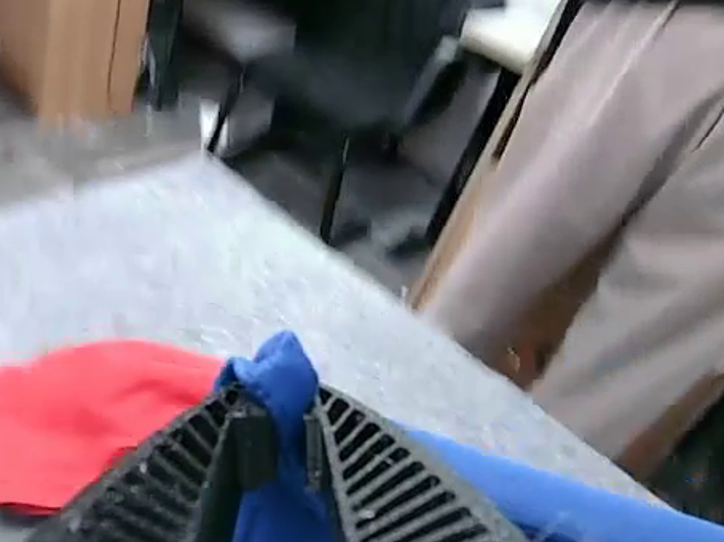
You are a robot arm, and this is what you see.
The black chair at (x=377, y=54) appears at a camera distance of 1.74 m.
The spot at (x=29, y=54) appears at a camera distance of 1.81 m.
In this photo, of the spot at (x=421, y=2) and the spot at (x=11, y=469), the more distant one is the spot at (x=421, y=2).
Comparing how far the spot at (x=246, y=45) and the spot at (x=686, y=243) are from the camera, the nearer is the spot at (x=686, y=243).
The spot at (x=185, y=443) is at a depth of 0.11 m.
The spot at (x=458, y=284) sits 0.87 m from the camera.
